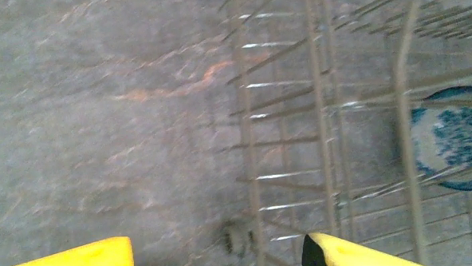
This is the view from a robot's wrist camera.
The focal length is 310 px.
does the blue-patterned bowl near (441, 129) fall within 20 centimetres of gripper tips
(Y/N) N.
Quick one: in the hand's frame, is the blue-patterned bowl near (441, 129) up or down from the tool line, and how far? Down 9.4 centimetres.
